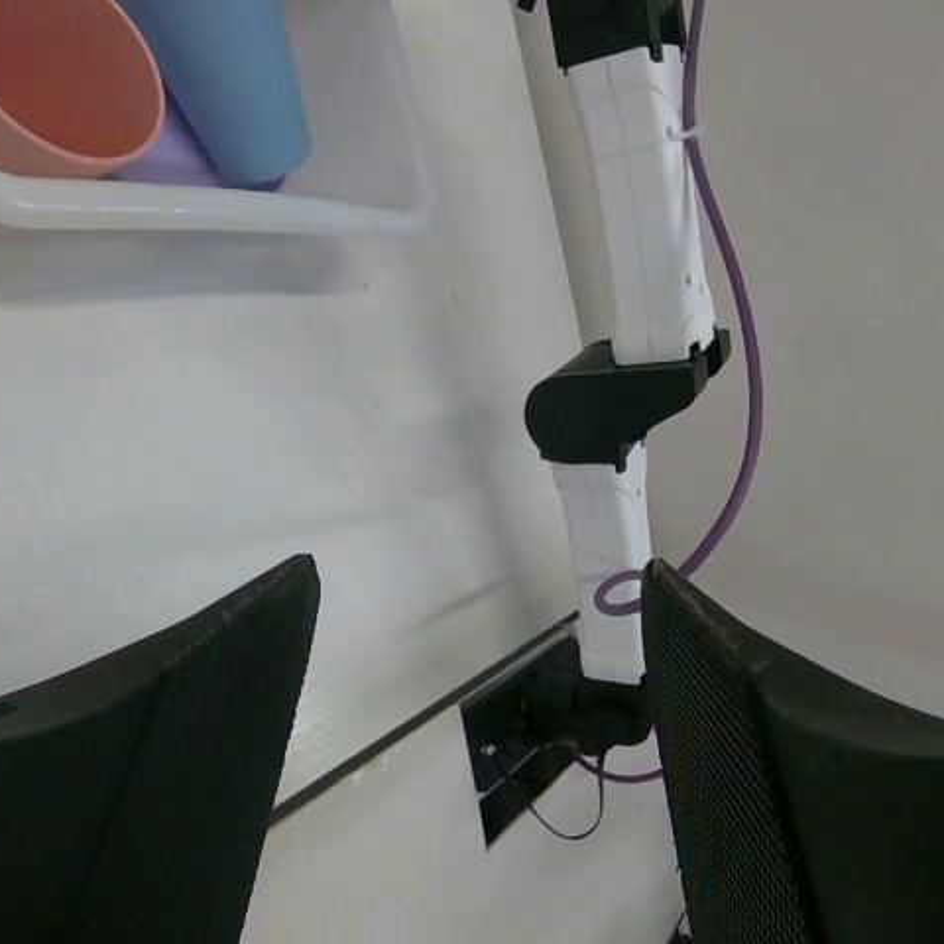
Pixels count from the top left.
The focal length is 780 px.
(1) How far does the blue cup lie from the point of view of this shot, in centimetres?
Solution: 44 cm.
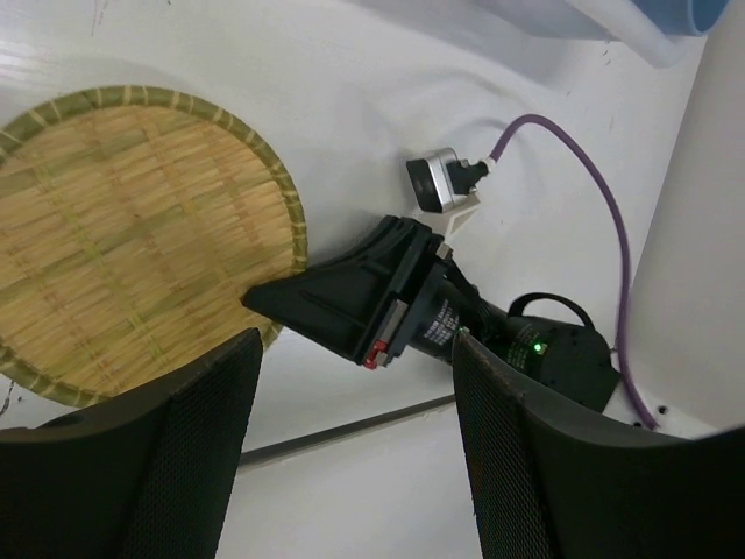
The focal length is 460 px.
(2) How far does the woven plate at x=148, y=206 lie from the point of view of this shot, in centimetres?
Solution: 25 cm.
